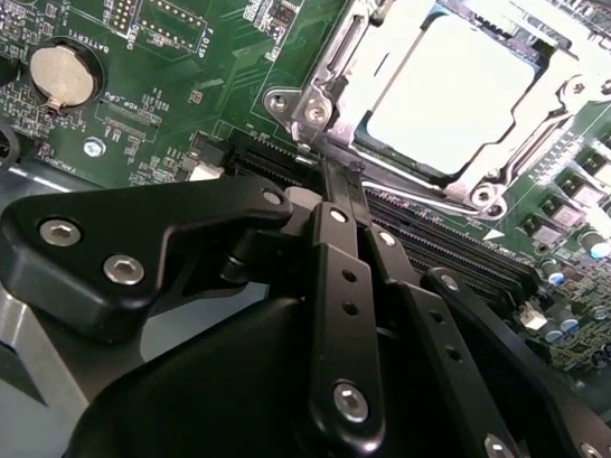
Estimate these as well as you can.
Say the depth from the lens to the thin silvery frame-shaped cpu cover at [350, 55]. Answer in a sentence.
It's 13.4 centimeters away.

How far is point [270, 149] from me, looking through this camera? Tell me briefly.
Roughly 15.8 centimeters.

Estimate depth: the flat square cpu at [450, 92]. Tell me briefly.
Around 13.8 centimeters.

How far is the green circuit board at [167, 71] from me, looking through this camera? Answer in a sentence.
It's about 14.3 centimeters away.

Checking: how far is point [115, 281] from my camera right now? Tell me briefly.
6.8 centimeters, roughly.

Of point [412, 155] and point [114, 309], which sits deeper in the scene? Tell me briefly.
Point [412, 155], by depth.

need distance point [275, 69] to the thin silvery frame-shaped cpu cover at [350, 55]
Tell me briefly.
About 2.5 centimeters apart.

